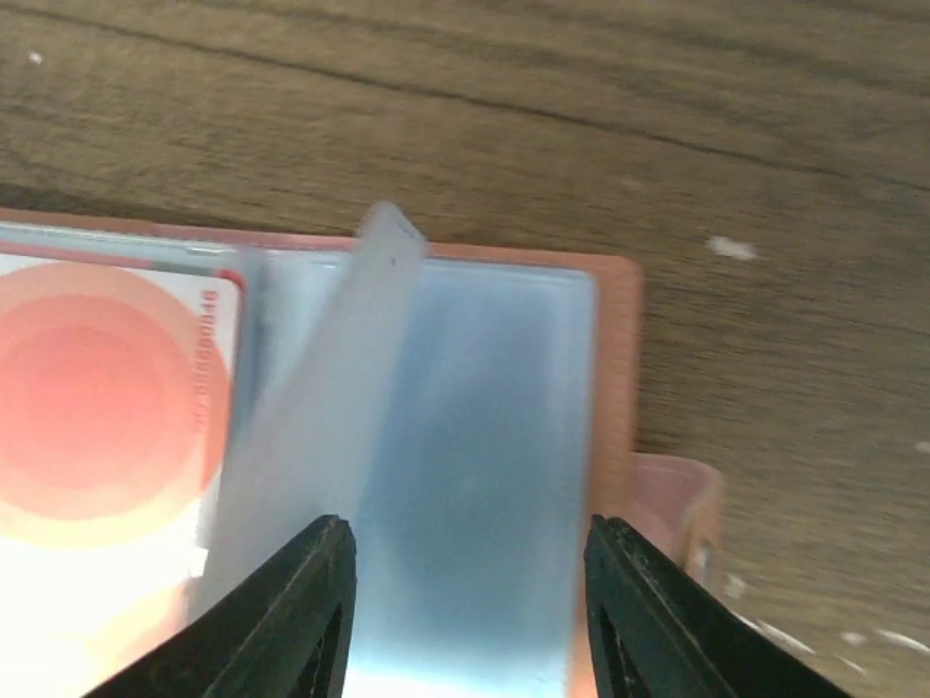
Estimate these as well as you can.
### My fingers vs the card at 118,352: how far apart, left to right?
Something like 6.8 cm to the left.

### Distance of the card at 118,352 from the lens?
About 10.8 cm.

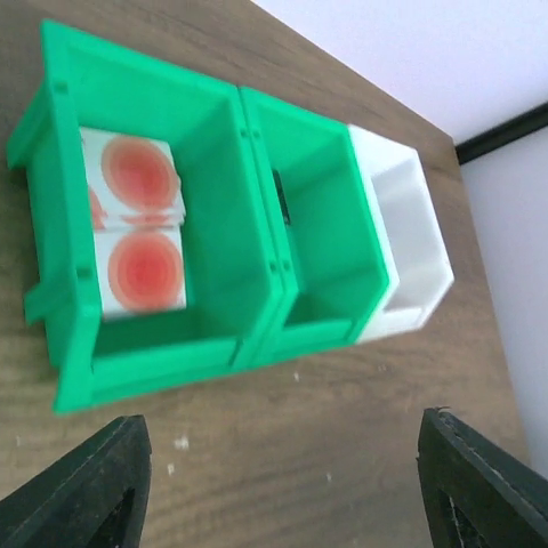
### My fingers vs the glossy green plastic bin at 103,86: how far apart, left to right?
Something like 10.0 cm to the left.

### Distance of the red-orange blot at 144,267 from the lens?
About 28.0 cm.

